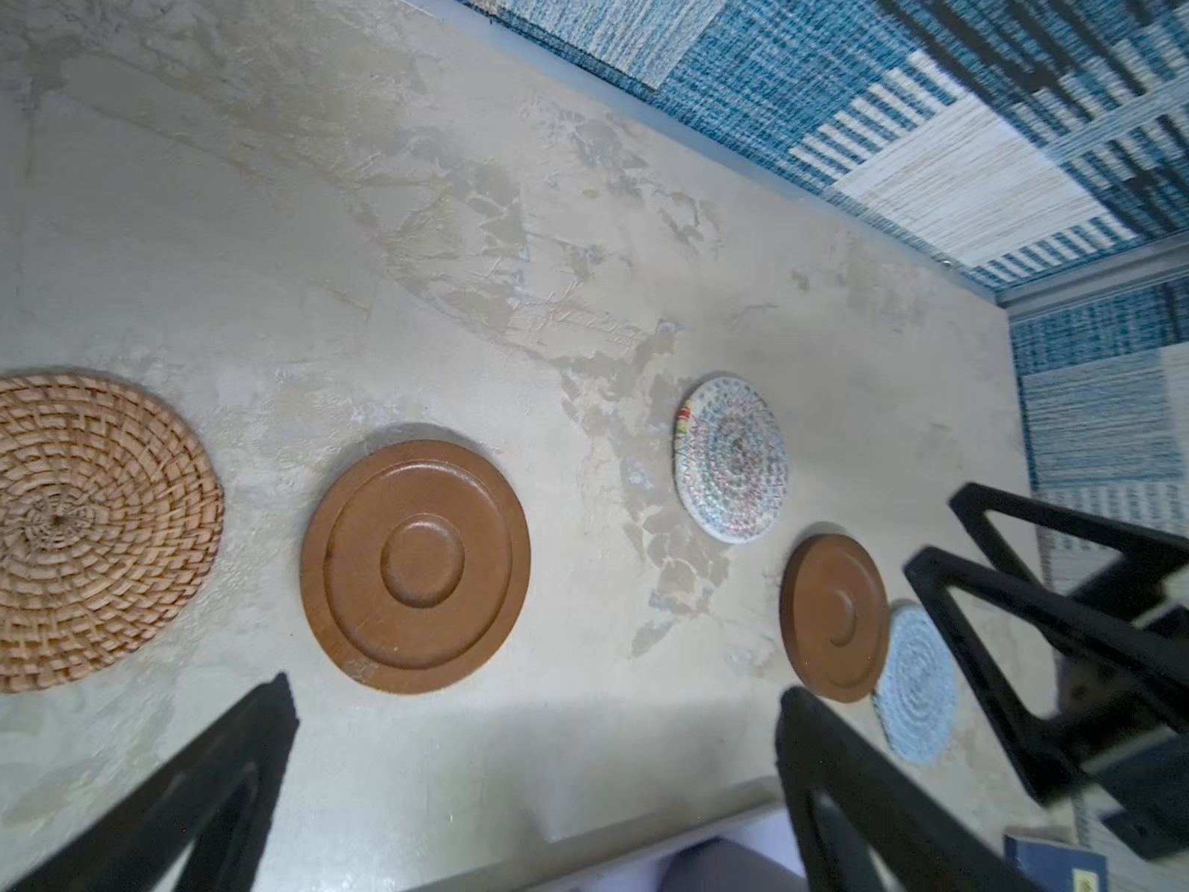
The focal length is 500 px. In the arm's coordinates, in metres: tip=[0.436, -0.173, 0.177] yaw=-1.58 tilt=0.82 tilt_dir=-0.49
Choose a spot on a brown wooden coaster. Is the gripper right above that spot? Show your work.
Brown wooden coaster: at (419, 537)
Where the gripper would land: (379, 629)
Gap right in the image ~ 0.016 m
Gap up in the image ~ 0.038 m
Image right, in the arm's axes = (cos(yaw), sin(yaw)) = (cos(-1.58), sin(-1.58)) = (-0.009, -1.000)
Image up, in the arm's axes = (-sin(yaw), cos(yaw)) = (1.000, -0.009)
Move = gap right * image right + gap up * image up = 0.016 * (-0.009, -1.000) + 0.038 * (1.000, -0.009) = (0.038, -0.016) m
Goal = tip + move = (0.436, -0.173) + (0.038, -0.016) = (0.474, -0.189) m
Distance to move = sqrt(0.038**2 + (-0.016)**2) = 0.041 m
Lined up (within 0.02 m)? 0.041 >= 0.02, so no
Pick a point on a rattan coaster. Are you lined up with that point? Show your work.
Rattan coaster: at (37, 503)
Where the gripper would land: (379, 629)
Gap right in the image ~ -0.125 m
Gap up in the image ~ 0.047 m
Image right, in the arm's axes = (cos(yaw), sin(yaw)) = (cos(-1.58), sin(-1.58)) = (-0.009, -1.000)
Image up, in the arm's axes = (-sin(yaw), cos(yaw)) = (1.000, -0.009)
Move = gap right * image right + gap up * image up = -0.125 * (-0.009, -1.000) + 0.047 * (1.000, -0.009) = (0.048, 0.125) m
Goal = tip + move = (0.436, -0.173) + (0.048, 0.125) = (0.484, -0.048) m
Distance to move = sqrt(0.048**2 + 0.125**2) = 0.134 m
Lined up (within 0.02 m)? 0.134 >= 0.02, so no
